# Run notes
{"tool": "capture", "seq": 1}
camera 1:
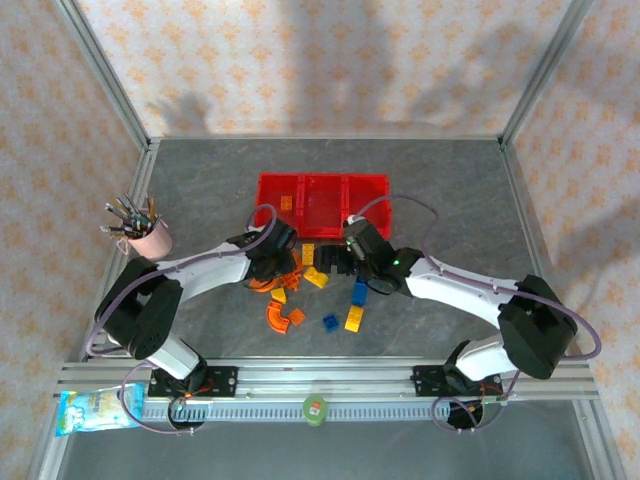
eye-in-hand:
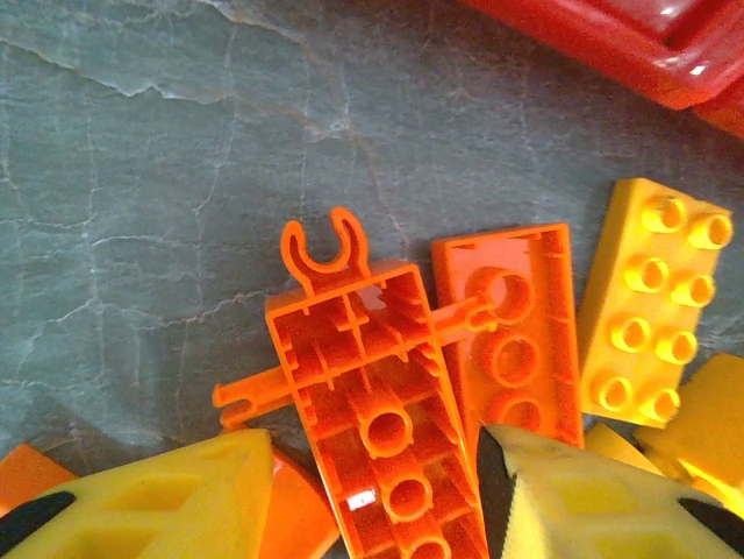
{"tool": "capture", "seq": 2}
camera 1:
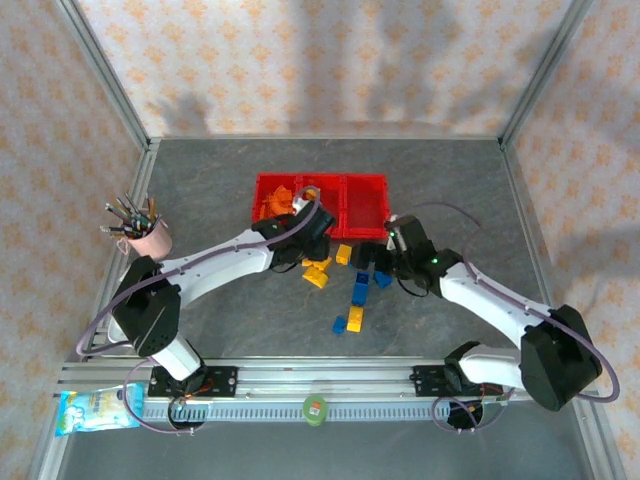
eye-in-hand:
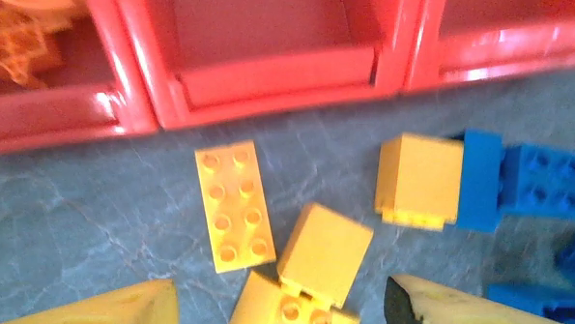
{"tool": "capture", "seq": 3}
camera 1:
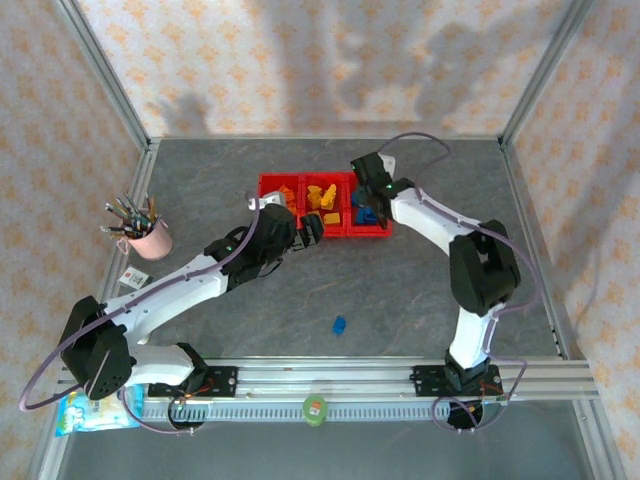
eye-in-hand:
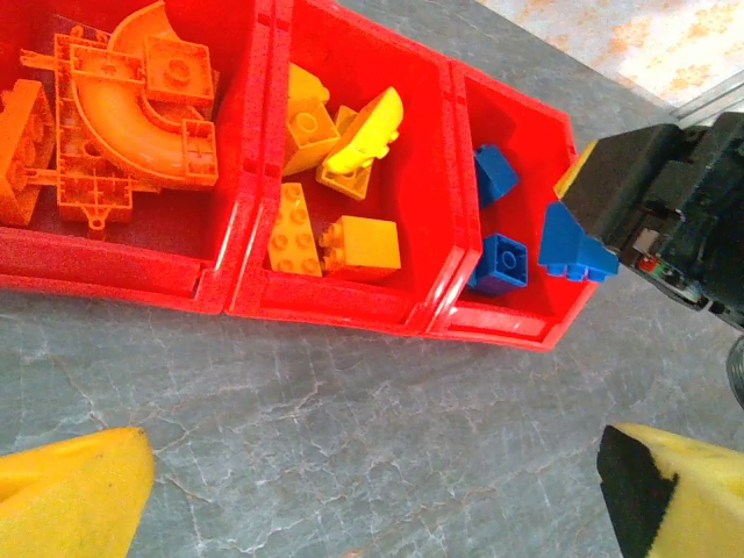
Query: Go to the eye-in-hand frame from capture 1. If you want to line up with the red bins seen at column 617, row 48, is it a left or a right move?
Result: To reach the red bins seen at column 617, row 48, the hand has to go right.
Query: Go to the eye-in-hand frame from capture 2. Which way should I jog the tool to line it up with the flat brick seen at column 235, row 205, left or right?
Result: Aligning the TCP with the flat brick seen at column 235, row 205 requires a shift to the left.
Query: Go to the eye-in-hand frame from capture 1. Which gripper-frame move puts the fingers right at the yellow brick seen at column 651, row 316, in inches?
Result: Measured from the fingertips in the gripper frame, the yellow brick seen at column 651, row 316 lies 2.9 in to the right, 0.4 in up and 1.5 in forward.
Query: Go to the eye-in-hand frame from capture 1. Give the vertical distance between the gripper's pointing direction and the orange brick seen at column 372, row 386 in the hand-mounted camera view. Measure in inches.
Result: On the wrist cam picture, the orange brick seen at column 372, row 386 is away from where the fingers aim, vertically, by 0.4 in up.
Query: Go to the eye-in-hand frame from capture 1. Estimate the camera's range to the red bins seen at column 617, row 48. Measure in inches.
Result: In camera coordinates, the red bins seen at column 617, row 48 has a depth of 3.4 in.
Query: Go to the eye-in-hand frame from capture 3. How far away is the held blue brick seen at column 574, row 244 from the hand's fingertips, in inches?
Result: Distance from the claw tips to the held blue brick seen at column 574, row 244 is estimated at 8.0 in.
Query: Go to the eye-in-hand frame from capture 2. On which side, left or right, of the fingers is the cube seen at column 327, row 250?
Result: The side of the gripper that the cube seen at column 327, row 250 is on is the right.
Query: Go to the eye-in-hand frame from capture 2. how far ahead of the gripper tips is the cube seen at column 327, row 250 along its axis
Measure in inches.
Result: Depth-wise, along the approach, the cube seen at column 327, row 250 lies in front of the fingers by 2.8 in.
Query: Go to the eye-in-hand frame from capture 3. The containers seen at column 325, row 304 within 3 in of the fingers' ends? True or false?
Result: False
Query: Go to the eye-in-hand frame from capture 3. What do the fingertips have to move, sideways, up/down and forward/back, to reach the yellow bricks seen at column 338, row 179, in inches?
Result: To bring the fingertips to the yellow bricks seen at column 338, row 179, the gripper must move 0.9 in to the left, 0.0 in up and 9.0 in forward.
